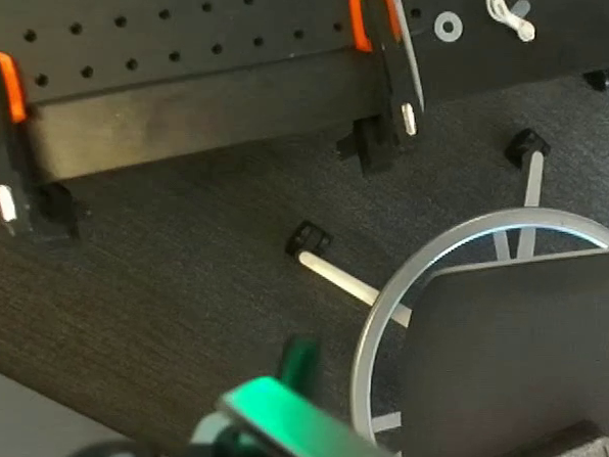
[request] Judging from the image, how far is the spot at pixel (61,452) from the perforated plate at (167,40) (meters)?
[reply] It comes to 0.734 m.
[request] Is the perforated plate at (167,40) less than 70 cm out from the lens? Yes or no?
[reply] yes
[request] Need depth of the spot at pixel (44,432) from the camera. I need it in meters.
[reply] Looks like 1.068 m.
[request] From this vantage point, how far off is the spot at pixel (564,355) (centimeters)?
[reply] Maybe 49.4 cm.
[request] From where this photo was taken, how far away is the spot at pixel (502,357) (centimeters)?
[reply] Depth: 49.5 cm.
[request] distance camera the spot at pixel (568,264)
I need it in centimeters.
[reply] 49.6 cm from the camera.
